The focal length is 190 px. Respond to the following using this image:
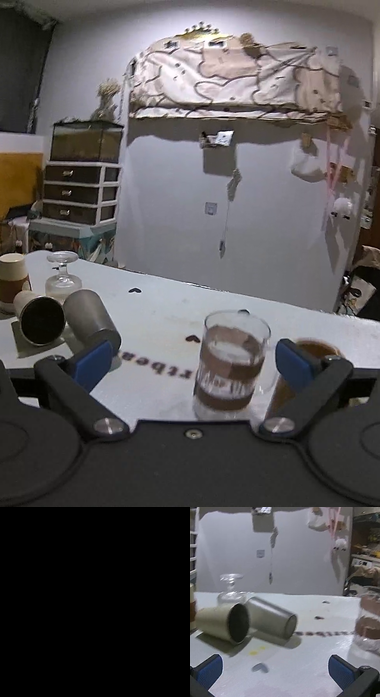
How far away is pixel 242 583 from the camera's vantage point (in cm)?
130.3

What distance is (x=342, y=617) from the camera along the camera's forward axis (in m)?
0.553

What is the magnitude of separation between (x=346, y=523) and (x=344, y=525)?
0.029m

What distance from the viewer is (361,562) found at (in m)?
2.974

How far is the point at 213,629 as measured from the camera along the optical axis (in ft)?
1.140

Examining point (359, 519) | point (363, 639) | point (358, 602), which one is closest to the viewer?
point (363, 639)

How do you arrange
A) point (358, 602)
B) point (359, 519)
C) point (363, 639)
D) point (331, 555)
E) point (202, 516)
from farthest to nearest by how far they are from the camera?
point (359, 519) > point (331, 555) > point (202, 516) > point (358, 602) > point (363, 639)

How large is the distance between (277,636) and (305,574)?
39.38 inches

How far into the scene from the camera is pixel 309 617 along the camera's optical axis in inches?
20.99

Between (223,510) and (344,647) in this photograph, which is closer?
(344,647)

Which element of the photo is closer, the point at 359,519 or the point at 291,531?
the point at 291,531

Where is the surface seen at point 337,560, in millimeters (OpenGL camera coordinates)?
(388, 308, -1335)

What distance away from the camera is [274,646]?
36.8 cm

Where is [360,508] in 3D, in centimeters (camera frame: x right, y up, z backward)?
(140.3, 174.0, -294.2)

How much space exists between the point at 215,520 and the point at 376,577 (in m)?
1.287

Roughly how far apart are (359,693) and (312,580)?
1315 mm

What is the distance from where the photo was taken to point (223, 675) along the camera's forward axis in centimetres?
26.7

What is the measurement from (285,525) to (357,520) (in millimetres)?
2545

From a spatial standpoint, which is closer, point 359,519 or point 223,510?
point 223,510

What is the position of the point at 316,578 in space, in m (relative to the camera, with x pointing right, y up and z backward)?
(0.234, 0.177, -1.358)

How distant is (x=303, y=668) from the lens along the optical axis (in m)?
0.306

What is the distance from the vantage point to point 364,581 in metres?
1.374

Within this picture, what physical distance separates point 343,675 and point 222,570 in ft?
4.174
